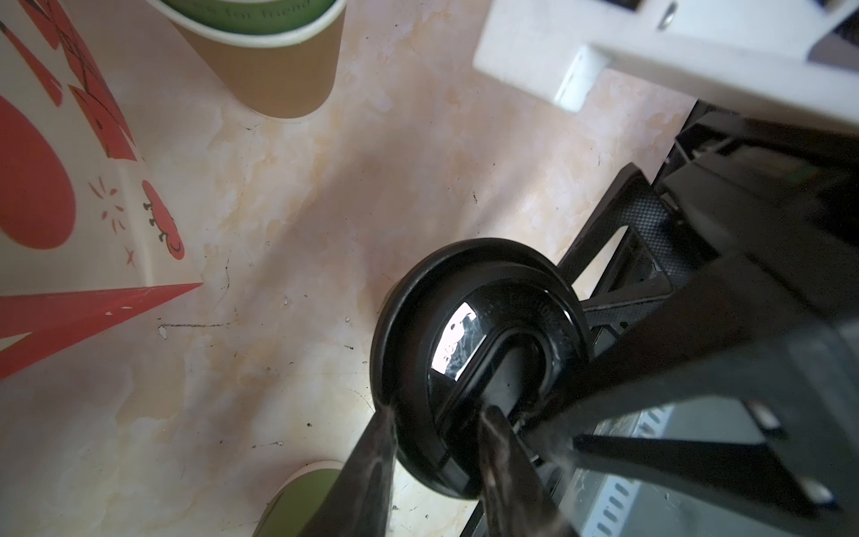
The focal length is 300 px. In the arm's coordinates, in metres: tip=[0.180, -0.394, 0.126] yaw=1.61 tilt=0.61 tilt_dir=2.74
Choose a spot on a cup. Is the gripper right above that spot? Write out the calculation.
Cup: pixel (296, 51)
Where the gripper would land: (431, 429)
Offset right in the picture ≈ -0.046 m
Offset up in the picture ≈ 0.130 m
Picture right, in the arm's axes = (cos(yaw), sin(yaw)) = (cos(1.61), sin(1.61)) = (-0.039, 0.999)
Picture up, in the arm's axes = (-sin(yaw), cos(yaw)) = (-0.999, -0.039)
Move = offset right × picture right + offset up × picture up = -0.046 × (-0.039, 0.999) + 0.130 × (-0.999, -0.039) = (-0.128, -0.051) m
Goal = tip + move = (0.180, -0.394) + (-0.128, -0.051) = (0.052, -0.445) m
Distance to move = √((-0.128)² + (-0.051)²) = 0.138 m
Lined up (within 0.02 m)? 0.138 ≥ 0.02, so no
